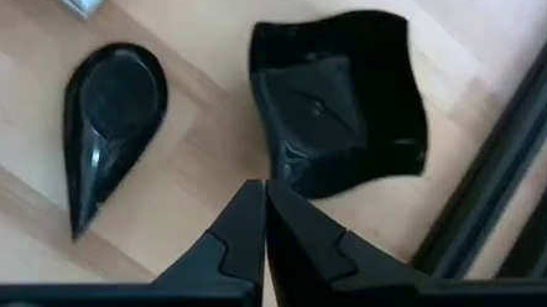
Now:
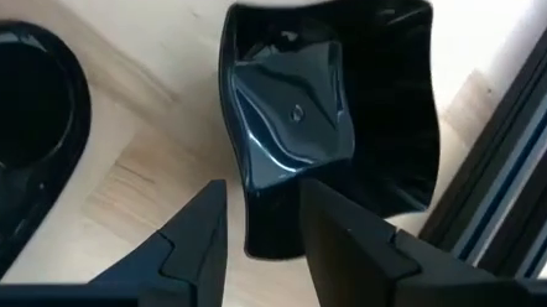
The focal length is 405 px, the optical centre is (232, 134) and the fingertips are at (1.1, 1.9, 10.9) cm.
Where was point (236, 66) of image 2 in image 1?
[267, 72]
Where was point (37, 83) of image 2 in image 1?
[136, 80]
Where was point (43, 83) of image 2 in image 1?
[139, 80]
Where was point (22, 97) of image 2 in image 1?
[127, 89]
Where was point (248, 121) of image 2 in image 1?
[276, 115]
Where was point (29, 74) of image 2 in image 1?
[131, 75]
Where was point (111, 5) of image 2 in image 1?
[182, 33]
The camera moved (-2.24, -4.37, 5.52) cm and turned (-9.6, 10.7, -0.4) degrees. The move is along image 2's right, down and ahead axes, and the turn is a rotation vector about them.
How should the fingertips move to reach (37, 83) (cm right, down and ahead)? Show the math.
Same point in image 1: (136, 80)
Lens distortion: small
Corrected for the turn = (136, 80) rotated by (9.6, -10.7, 0.4) degrees = (46, 1)
Parallax in y = 1 - 83 = -82 px
Pixels from centre = 1 - 134 = -133 px
Depth = (focal length * move down - pixels from centre * move ahead) / parallax = (405 * (-4.37) - (-133) * 5.52) / (-82) = (-1769.85 - (-734.16)) / (-82) = -1035.69 / (-82) = 12.6 cm
Right of the camera = (x - centre x) * depth / focal length = (37 - 232) * 12.6 / 405 = -6.1 cm
Down from the camera = (y - centre y) * depth / focal length = (83 - 134) * 12.6 / 405 = -1.6 cm
Offset = (right, down, depth) - fingertips = (-6.1, -1.6, 12.6) - (1.1, 1.9, 10.9) = (-7.2, -3.5, 1.7) cm
Between the fingers? no
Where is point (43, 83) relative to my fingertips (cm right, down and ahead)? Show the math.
Same point in image 1: (139, 80)
Lens distortion: small
Corrected for the turn = (139, 80) rotated by (9.6, -10.7, 0.4) degrees = (50, 1)
Parallax in y = 1 - 83 = -82 px
Pixels from centre = 1 - 134 = -133 px
Depth = (focal length * move down - pixels from centre * move ahead) / parallax = (405 * (-4.37) - (-133) * 5.52) / (-82) = (-1769.85 - (-734.16)) / (-82) = -1035.69 / (-82) = 12.6 cm
Right of the camera = (x - centre x) * depth / focal length = (43 - 232) * 12.6 / 405 = -5.9 cm
Down from the camera = (y - centre y) * depth / focal length = (83 - 134) * 12.6 / 405 = -1.6 cm
Offset = (right, down, depth) - fingertips = (-5.9, -1.6, 12.6) - (1.1, 1.9, 10.9) = (-7.0, -3.5, 1.7) cm
Between the fingers? no
